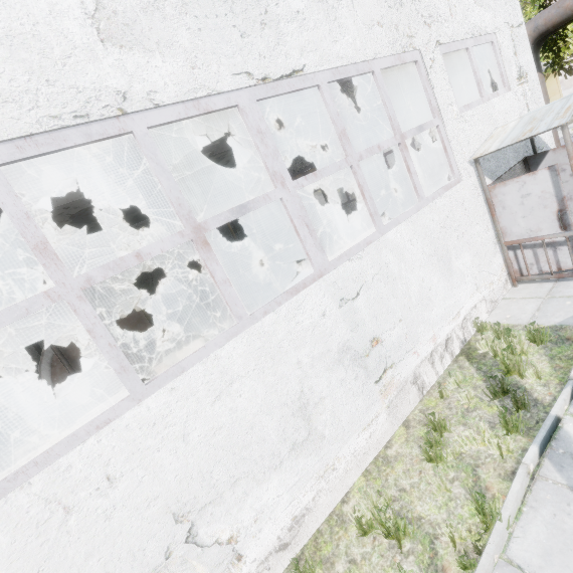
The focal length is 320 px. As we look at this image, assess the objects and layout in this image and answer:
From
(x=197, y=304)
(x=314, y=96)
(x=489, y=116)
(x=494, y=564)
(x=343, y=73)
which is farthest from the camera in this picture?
(x=197, y=304)

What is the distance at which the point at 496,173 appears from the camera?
23.3 ft

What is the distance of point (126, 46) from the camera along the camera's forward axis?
10.6ft

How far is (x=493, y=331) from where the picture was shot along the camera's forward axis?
567 centimetres

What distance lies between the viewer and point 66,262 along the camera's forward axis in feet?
59.2

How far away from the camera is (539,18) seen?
28.3 ft

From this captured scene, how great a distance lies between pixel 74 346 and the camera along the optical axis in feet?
27.1

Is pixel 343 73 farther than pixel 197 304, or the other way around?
pixel 197 304

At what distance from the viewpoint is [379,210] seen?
14365 millimetres

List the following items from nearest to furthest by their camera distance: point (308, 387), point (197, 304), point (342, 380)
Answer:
1. point (308, 387)
2. point (342, 380)
3. point (197, 304)

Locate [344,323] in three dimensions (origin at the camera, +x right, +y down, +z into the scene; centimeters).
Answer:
(81, 52, 449)

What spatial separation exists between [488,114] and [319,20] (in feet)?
15.3

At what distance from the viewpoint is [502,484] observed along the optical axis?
3509mm

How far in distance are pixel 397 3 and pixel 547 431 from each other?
6.91m

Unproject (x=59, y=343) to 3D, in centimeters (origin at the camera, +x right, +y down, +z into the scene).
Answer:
(-565, 143, 810)

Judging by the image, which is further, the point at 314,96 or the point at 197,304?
the point at 197,304

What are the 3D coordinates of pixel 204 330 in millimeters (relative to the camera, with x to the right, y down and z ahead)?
(-2561, 1387, 10095)

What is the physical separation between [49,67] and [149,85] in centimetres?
82

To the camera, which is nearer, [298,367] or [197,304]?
[298,367]

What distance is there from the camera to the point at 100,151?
8.17 m

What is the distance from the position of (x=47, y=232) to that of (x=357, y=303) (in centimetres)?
1345

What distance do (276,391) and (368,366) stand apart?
1.56 metres

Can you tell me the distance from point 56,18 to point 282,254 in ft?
44.8
